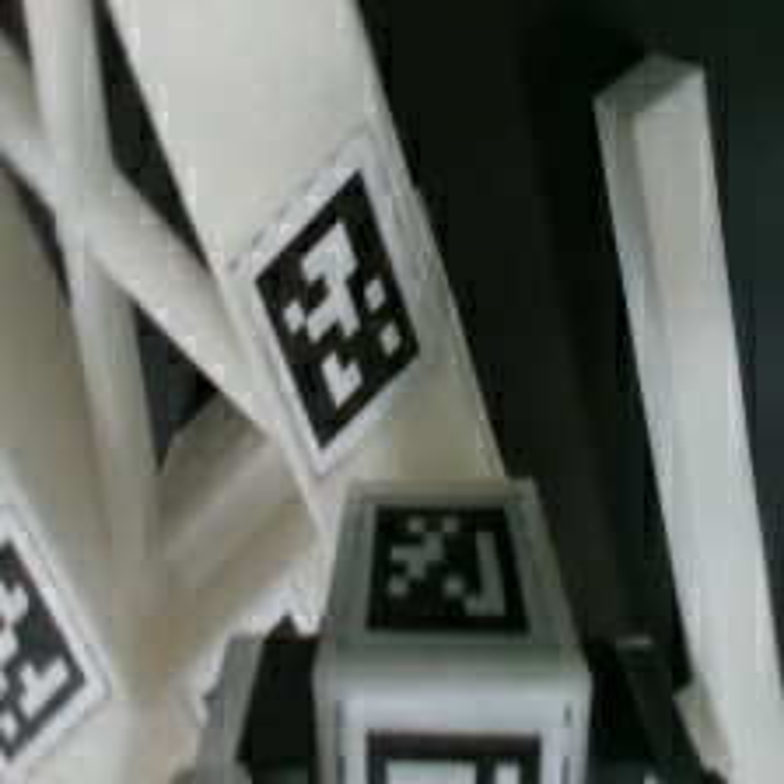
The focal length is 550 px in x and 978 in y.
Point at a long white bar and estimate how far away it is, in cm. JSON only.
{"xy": [656, 127], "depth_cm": 15.2}
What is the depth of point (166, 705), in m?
0.11
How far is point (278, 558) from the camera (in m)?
0.11
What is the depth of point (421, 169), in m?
0.18
